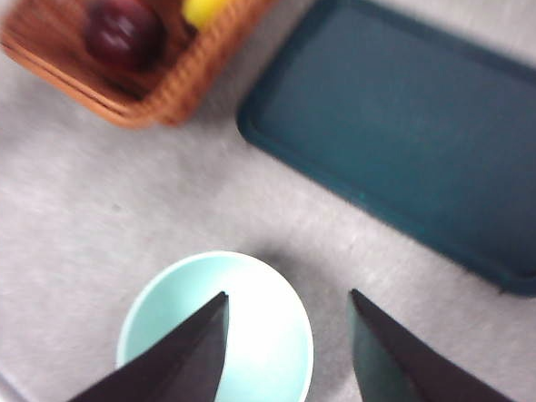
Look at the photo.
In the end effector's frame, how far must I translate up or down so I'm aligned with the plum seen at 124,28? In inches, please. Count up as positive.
3.4

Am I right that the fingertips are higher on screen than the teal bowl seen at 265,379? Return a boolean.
True

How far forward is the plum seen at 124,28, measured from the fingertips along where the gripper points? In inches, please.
9.8

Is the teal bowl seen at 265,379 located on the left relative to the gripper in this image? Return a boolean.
True

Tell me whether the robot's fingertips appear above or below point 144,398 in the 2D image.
Above

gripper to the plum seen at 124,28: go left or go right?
left

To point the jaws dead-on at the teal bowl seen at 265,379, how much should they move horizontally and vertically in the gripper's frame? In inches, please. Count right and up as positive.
[-0.6, -5.6]

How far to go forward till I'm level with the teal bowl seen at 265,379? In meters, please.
0.116

